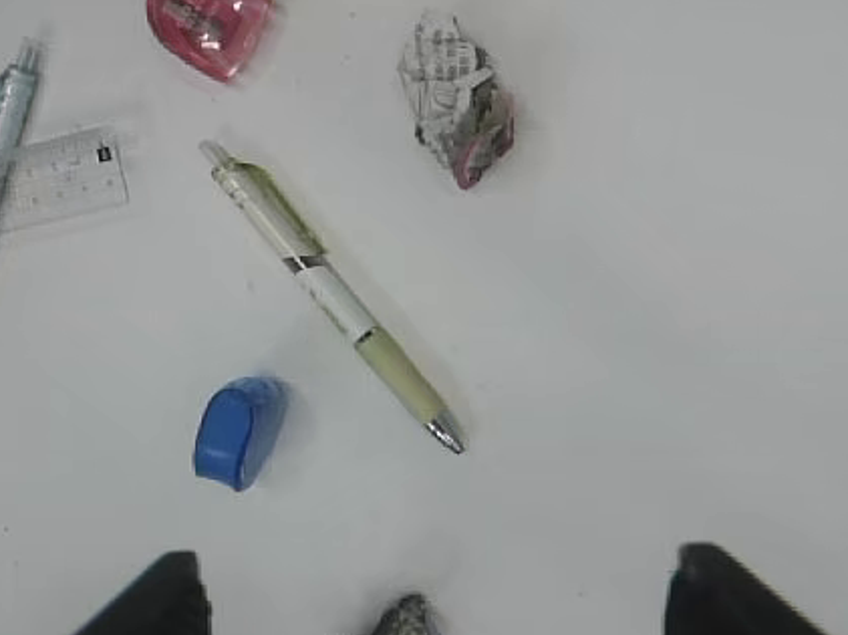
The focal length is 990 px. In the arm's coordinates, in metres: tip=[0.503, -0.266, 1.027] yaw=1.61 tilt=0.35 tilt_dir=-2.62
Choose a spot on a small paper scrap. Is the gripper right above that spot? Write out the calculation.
Small paper scrap: at (462, 109)
Where the gripper would land: (529, 364)
Gap right in the image ≈ -0.024 m
Gap up in the image ≈ 0.090 m
Image right, in the arm's axes = (cos(yaw), sin(yaw)) = (cos(1.61), sin(1.61)) = (-0.039, 0.999)
Image up, in the arm's axes = (-sin(yaw), cos(yaw)) = (-0.999, -0.039)
Move = gap right · image right + gap up · image up = -0.024 · (-0.039, 0.999) + 0.090 · (-0.999, -0.039) = (-0.089, -0.027) m
Target = tip + move = (0.503, -0.266) + (-0.089, -0.027) = (0.414, -0.293) m
Length of the move = √((-0.089)² + (-0.027)²) = 0.093 m
Lined up (within 0.02 m)? 0.093 ≥ 0.02, so no
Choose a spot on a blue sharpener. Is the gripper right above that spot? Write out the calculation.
Blue sharpener: at (242, 418)
Where the gripper would land: (529, 364)
Gap right in the image ≈ -0.096 m
Gap up in the image ≈ -0.016 m
Image right, in the arm's axes = (cos(yaw), sin(yaw)) = (cos(1.61), sin(1.61)) = (-0.039, 0.999)
Image up, in the arm's axes = (-sin(yaw), cos(yaw)) = (-0.999, -0.039)
Move = gap right · image right + gap up · image up = -0.096 · (-0.039, 0.999) + (-0.016) · (-0.999, -0.039) = (0.020, -0.095) m
Target = tip + move = (0.503, -0.266) + (0.020, -0.095) = (0.523, -0.361) m
Length of the move = √(0.020² + (-0.095)²) = 0.097 m
Lined up (within 0.02 m)? 0.097 ≥ 0.02, so no
